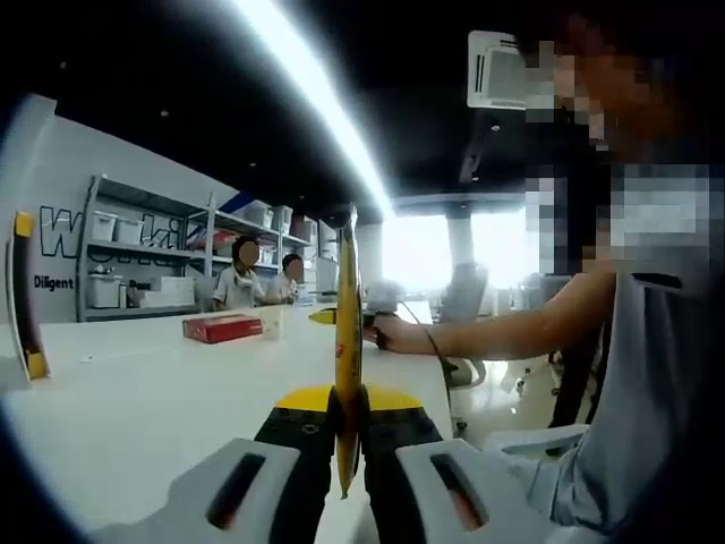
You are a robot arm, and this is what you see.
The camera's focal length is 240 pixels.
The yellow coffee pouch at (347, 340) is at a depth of ten centimetres.
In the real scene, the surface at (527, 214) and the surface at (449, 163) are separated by two hundred twenty-seven centimetres, point to point.
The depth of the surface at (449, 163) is three hundred twenty-three centimetres.
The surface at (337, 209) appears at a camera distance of five hundred centimetres.
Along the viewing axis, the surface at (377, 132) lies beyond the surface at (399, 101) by sixty-one centimetres.
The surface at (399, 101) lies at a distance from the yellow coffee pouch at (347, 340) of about two hundred seventy-one centimetres.
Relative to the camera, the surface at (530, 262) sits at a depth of three hundred seventy-seven centimetres.
